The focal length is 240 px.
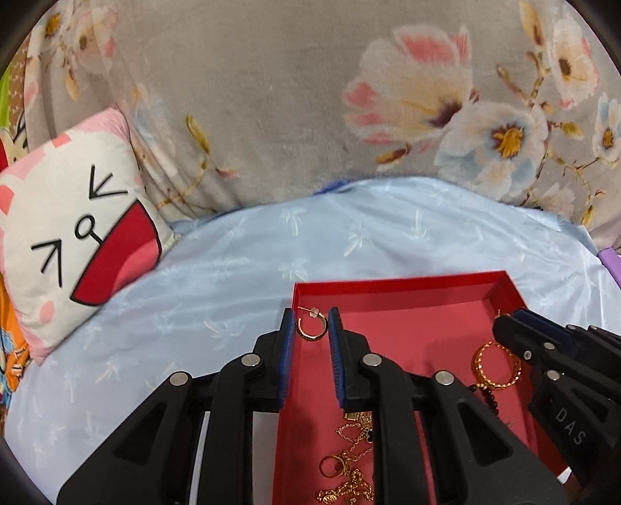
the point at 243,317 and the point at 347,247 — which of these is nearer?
the point at 243,317

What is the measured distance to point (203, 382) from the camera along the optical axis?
0.219 ft

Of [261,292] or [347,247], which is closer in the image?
[261,292]

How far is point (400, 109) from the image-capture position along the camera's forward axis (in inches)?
10.00

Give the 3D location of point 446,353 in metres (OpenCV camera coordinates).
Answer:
(0.135, 0.101, 0.194)

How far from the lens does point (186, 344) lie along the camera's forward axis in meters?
0.225

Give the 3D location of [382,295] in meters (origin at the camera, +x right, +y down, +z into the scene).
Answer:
(0.072, 0.043, 0.231)

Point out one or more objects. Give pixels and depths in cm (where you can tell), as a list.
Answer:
- pale blue bedsheet (233, 272): 28.8 cm
- gold hoop earring (311, 329)

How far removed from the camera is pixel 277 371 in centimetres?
7.3

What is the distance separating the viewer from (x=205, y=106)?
10.58 inches

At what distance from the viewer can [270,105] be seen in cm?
27.0

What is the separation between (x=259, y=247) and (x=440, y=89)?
32.3 centimetres

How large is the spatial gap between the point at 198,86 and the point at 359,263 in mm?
328

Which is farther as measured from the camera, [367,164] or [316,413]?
[367,164]

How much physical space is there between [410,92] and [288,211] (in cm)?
24.6

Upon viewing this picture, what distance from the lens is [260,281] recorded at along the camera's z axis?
282 mm

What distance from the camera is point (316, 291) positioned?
230 millimetres

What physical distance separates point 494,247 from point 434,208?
0.351 ft
